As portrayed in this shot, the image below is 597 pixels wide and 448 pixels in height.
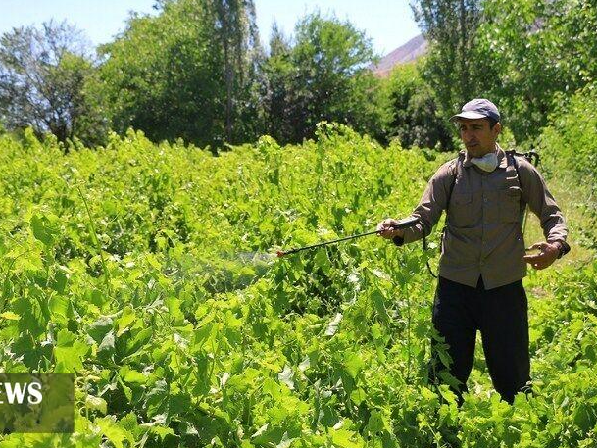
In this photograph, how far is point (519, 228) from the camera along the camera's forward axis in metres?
3.81

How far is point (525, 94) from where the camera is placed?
14996 mm

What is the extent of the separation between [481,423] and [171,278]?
164 centimetres

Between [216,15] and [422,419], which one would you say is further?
[216,15]

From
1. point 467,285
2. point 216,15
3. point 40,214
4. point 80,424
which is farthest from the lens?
point 216,15

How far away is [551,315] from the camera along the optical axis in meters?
5.40

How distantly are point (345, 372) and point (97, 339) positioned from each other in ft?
3.15

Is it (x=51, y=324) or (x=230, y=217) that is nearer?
(x=51, y=324)

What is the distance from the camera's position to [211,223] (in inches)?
242

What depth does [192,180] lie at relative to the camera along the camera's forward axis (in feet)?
26.7

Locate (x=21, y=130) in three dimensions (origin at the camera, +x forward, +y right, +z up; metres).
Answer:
(32.50, -11.50, 3.86)

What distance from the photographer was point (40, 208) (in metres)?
3.43

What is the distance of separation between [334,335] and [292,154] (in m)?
7.19

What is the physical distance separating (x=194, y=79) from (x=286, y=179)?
2386 cm

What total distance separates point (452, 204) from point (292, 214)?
2.39 meters

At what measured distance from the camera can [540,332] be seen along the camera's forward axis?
5276 mm

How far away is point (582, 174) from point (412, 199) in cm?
315

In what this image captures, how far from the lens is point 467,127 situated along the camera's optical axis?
12.3 feet

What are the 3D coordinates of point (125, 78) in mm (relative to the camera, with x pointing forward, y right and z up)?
(32065, -7029, 5911)

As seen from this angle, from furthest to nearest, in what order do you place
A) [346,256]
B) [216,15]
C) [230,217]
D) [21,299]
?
[216,15], [230,217], [346,256], [21,299]

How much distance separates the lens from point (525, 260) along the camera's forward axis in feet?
11.8

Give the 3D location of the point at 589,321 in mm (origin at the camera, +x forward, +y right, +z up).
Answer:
(4548, 1657, -553)

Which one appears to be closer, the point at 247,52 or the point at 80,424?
the point at 80,424
